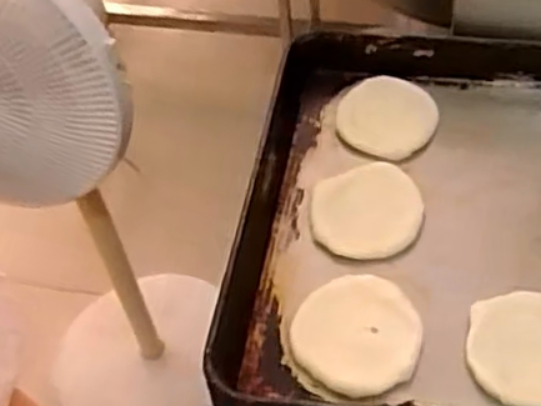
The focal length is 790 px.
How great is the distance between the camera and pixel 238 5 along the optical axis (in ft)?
6.156

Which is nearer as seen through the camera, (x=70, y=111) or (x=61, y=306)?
(x=70, y=111)

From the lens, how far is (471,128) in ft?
2.482

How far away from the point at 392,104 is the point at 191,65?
4.437 ft

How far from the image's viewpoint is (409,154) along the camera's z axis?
28.43 inches

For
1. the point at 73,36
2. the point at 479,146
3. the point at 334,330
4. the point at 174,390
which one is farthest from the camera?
the point at 174,390

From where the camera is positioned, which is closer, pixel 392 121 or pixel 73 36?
pixel 392 121

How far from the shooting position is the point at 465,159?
2.362ft

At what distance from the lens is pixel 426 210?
2.199 ft

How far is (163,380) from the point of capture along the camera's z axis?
4.988 feet

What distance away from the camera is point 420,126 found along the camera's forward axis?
73.5 cm

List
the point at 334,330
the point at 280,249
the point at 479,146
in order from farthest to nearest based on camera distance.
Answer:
1. the point at 479,146
2. the point at 280,249
3. the point at 334,330

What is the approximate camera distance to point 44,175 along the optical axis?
941mm

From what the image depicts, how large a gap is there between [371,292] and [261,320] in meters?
0.089

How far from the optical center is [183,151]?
217.0 centimetres

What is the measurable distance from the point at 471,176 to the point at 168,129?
1536mm

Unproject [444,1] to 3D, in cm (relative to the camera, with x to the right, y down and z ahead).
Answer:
(18.0, -20.9, 79.5)

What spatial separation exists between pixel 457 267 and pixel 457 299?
0.030m

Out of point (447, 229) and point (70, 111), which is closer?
point (447, 229)

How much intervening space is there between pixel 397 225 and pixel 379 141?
0.100m

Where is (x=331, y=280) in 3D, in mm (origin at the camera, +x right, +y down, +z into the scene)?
(49, 61, 627)

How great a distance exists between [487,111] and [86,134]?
0.430 m

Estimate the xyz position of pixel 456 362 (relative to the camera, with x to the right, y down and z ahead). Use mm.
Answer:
(140, 120, 582)
